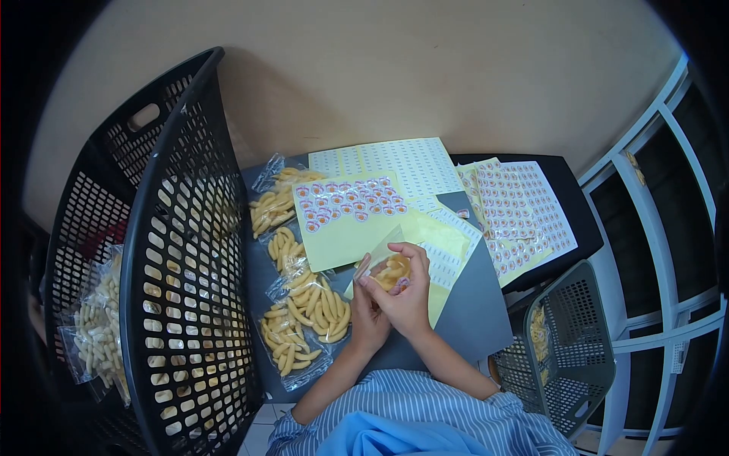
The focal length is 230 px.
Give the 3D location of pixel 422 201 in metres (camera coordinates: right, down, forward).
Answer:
(0.092, -0.078, 0.464)

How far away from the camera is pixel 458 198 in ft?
1.556

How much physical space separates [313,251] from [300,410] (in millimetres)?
263

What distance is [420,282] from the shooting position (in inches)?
11.08

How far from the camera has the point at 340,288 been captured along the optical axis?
14.76 inches

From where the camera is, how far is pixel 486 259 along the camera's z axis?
0.426m

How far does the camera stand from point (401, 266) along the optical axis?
0.341 metres

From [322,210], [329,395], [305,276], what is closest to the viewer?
[329,395]

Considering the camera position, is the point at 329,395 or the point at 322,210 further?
the point at 322,210

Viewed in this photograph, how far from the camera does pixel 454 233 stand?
17.37 inches

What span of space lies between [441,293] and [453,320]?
55 mm

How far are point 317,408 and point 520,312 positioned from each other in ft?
2.084

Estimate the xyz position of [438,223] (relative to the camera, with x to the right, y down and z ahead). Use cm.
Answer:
(12.0, -3.3, 45.0)

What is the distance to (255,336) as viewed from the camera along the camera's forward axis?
1.086ft

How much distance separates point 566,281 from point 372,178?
86.2 centimetres

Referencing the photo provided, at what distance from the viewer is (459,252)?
16.74 inches

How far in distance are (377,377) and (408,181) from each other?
378 millimetres

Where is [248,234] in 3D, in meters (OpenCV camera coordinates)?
(-0.253, -0.010, 0.409)

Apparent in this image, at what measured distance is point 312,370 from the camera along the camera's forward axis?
33.4 cm

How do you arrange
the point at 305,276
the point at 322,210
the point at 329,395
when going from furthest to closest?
1. the point at 322,210
2. the point at 305,276
3. the point at 329,395

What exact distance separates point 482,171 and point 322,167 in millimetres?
434

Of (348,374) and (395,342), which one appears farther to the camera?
(395,342)
